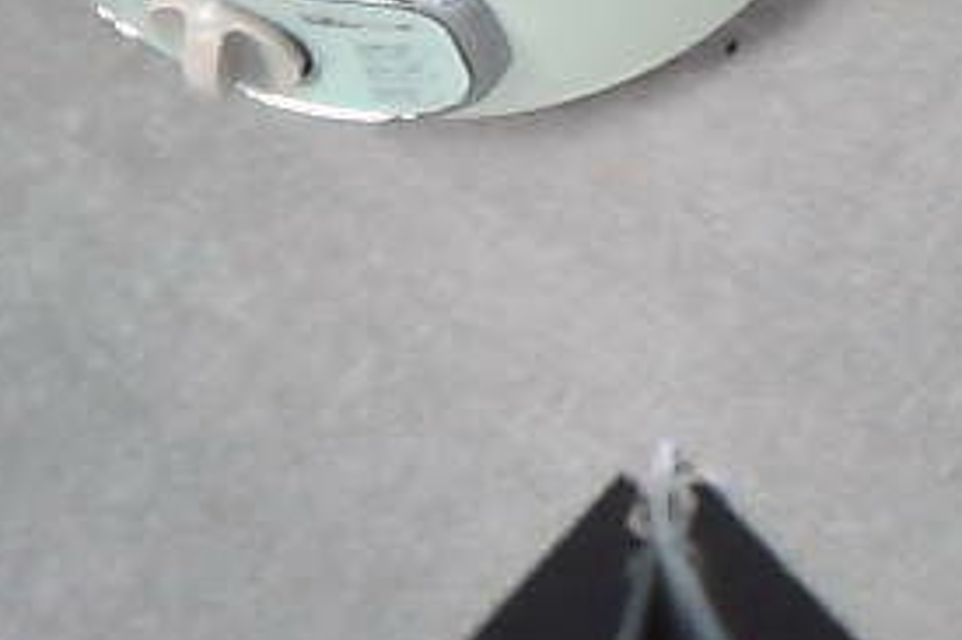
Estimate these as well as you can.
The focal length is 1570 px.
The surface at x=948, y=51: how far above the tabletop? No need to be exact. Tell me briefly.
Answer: Measured up from the tabletop, the surface at x=948, y=51 is at 0 mm.
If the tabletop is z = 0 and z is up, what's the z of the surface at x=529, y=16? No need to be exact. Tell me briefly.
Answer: Measured up from the tabletop, the surface at x=529, y=16 is at 90 mm.
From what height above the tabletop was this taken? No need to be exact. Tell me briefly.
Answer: The lens's height over the tabletop is 434 mm.
